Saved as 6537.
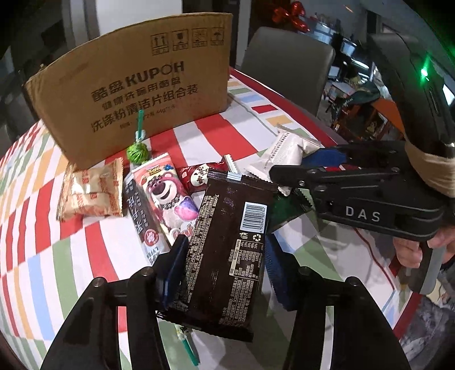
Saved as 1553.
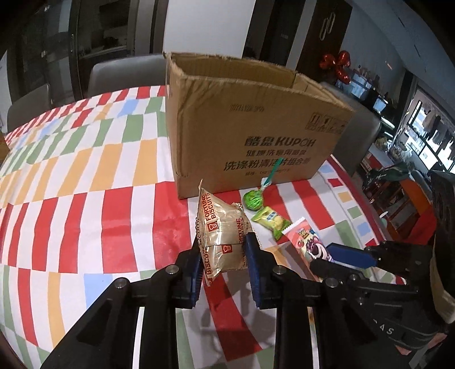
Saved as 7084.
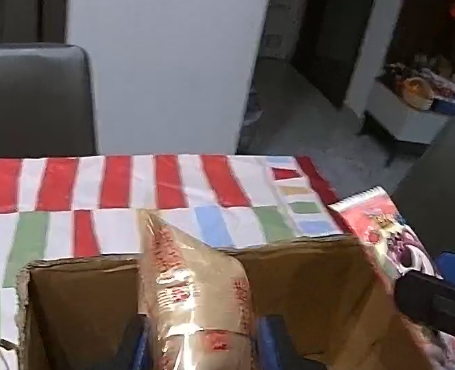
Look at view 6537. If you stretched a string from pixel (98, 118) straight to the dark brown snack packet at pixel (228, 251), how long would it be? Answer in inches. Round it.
7
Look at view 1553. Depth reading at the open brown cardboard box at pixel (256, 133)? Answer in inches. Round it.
6
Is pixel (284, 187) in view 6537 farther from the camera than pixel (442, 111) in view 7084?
No
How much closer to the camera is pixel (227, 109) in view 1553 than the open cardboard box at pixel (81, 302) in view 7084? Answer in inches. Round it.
3
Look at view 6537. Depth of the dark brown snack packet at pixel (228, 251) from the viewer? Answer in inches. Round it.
4
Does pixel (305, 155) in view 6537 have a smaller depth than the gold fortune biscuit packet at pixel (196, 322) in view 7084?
No
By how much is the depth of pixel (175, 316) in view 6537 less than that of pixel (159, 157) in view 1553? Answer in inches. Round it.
7
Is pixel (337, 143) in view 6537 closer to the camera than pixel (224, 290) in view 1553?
No
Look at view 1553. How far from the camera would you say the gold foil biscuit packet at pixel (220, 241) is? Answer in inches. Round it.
4
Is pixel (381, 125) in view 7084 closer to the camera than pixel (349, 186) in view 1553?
No
